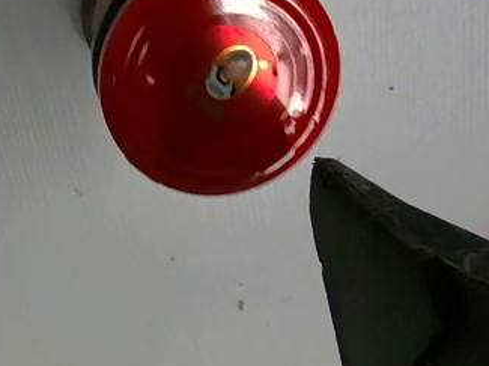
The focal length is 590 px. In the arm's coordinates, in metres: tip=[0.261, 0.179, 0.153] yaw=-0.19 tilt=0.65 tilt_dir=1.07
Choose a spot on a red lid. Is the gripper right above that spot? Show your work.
Red lid: at (217, 79)
Going straight down, the gripper lands at: (137, 158)
Gap right in the image ~ 0.020 m
Gap up in the image ~ 0.021 m
Image right, in the arm's axes = (cos(yaw), sin(yaw)) = (cos(-0.19), sin(-0.19)) = (0.982, -0.189)
Image up, in the arm's axes = (-sin(yaw), cos(yaw)) = (0.189, 0.982)
Move = gap right * image right + gap up * image up = 0.020 * (0.982, -0.189) + 0.021 * (0.189, 0.982) = (0.024, 0.017) m
Target = tip + move = (0.261, 0.179) + (0.024, 0.017) = (0.285, 0.196) m
Length of the move = sqrt(0.024**2 + 0.017**2) = 0.029 m
Lined up (within 0.02 m)? 0.029 >= 0.02, so no
